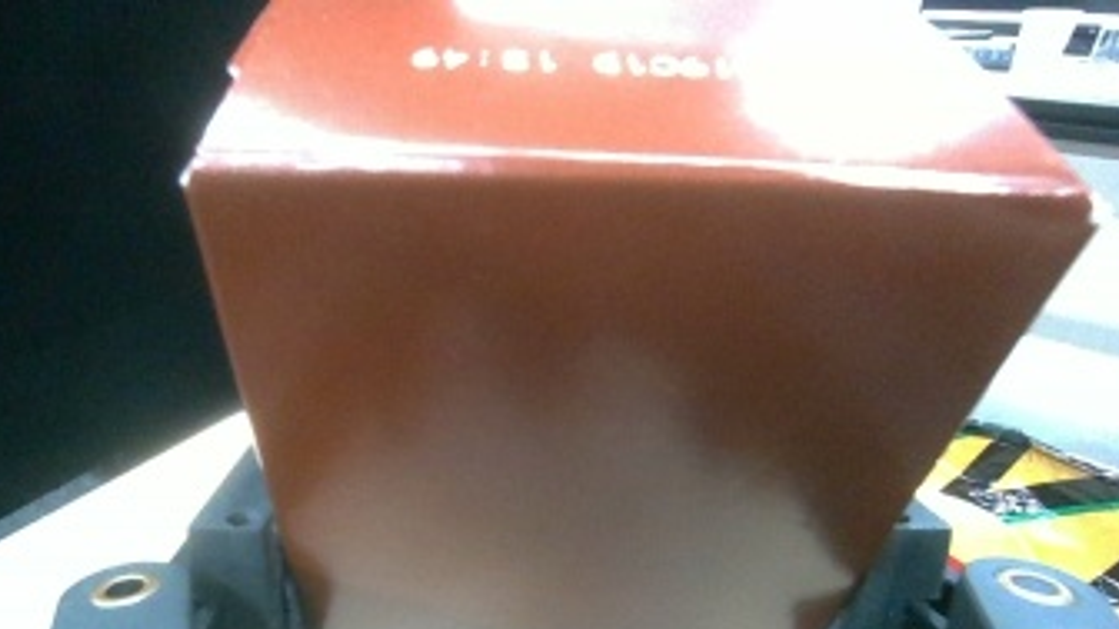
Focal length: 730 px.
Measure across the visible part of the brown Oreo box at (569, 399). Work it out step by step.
Physical size ≈ 5.4 cm
Opposite edges: (248, 399), (974, 399)
Size in pixels = 974 − 248 = 726 px
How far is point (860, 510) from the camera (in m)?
0.06
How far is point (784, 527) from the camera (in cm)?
6.4
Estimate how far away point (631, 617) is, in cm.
7.4
